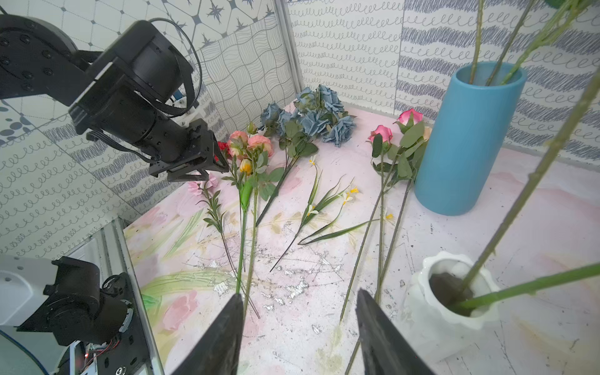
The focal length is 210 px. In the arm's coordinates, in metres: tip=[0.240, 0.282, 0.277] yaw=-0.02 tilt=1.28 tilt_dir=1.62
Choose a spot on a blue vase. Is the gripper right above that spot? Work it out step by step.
Blue vase: at (467, 140)
Where the gripper would land: below the image
Error right in the image ≈ 0.205 m
Error up in the image ≈ 0.202 m
Image right, in the arm's axes = (cos(yaw), sin(yaw)) = (cos(-0.02), sin(-0.02)) = (1.000, -0.020)
Image up, in the arm's axes = (-sin(yaw), cos(yaw)) = (0.020, 1.000)
Move = error right × image right + error up × image up = 0.205 × (1.000, -0.020) + 0.202 × (0.020, 1.000) = (0.209, 0.198) m
New position = tip + move = (0.240, 0.282) + (0.209, 0.198) = (0.449, 0.480) m
Length of the move = √(0.209² + 0.198²) = 0.288 m
Lined up (within 0.02 m)? 0.288 ≥ 0.02, so no
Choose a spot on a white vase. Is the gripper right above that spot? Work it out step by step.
White vase: at (417, 297)
Where the gripper would land: below the image
Error right in the image ≈ 0.079 m
Error up in the image ≈ 0.032 m
Image right, in the arm's axes = (cos(yaw), sin(yaw)) = (cos(-0.02), sin(-0.02)) = (1.000, -0.020)
Image up, in the arm's axes = (-sin(yaw), cos(yaw)) = (0.020, 1.000)
Move = error right × image right + error up × image up = 0.079 × (1.000, -0.020) + 0.032 × (0.020, 1.000) = (0.080, 0.030) m
New position = tip + move = (0.240, 0.282) + (0.080, 0.030) = (0.320, 0.312) m
Length of the move = √(0.080² + 0.030²) = 0.085 m
Lined up (within 0.02 m)? 0.085 ≥ 0.02, so no
